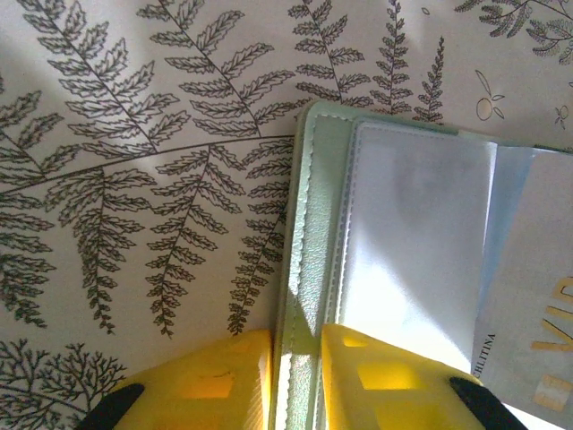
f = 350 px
Camera distance of the spot at (192, 230), in inches? Return JSON.

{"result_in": 3.2}

Looking at this photo, what's the depth of the spot at (112, 121), in inches? Return JSON.

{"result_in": 2.8}

Which sits in front relative to the camera, the spot at (554, 160) or the spot at (1, 194)? Return JSON.

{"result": "spot at (1, 194)"}

